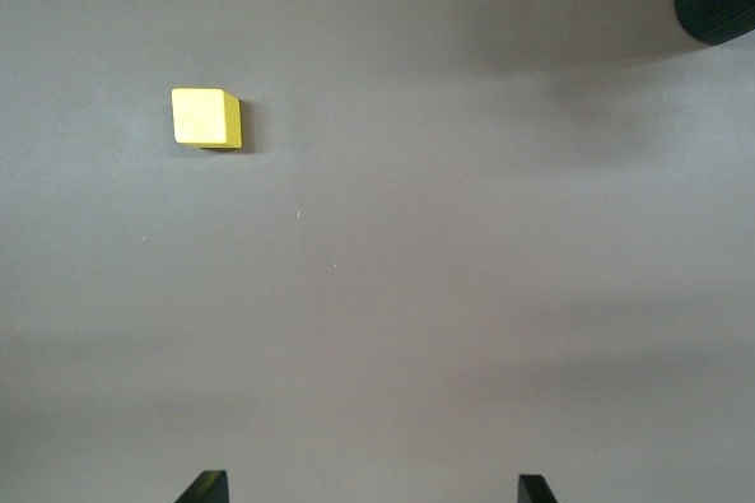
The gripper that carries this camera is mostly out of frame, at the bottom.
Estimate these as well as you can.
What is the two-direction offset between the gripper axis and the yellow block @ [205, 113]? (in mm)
left 179 millimeters / up 206 millimeters
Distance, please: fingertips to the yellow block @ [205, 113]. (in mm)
425 millimeters
